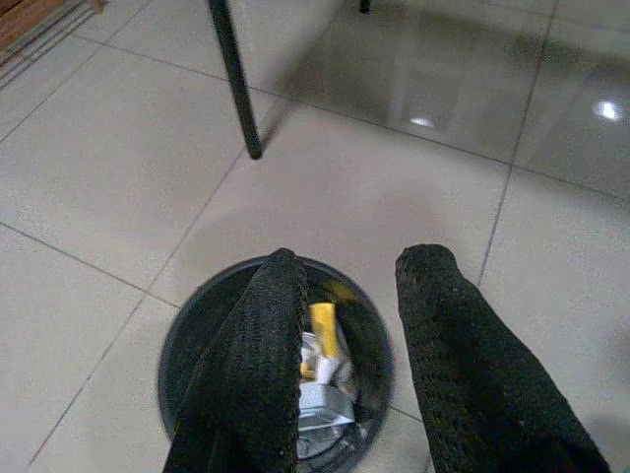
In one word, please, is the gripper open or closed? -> Open
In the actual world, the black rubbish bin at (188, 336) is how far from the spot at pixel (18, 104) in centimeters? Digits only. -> 76.7
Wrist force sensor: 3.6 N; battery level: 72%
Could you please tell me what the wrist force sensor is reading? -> It reads 3.6 N.
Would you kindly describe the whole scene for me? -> The view looks down at a pale tiled floor, with two dark, textured gripper fingers reaching in from the bottom. Beneath them is a round dark bin holding some yellow, white and silvery items. A thin dark leg stands on the floor further back, and light reflects off the shiny tiles at the upper right.
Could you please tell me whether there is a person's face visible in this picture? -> No, there is no face visible in the picture.
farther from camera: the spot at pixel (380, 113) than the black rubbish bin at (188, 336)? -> Yes
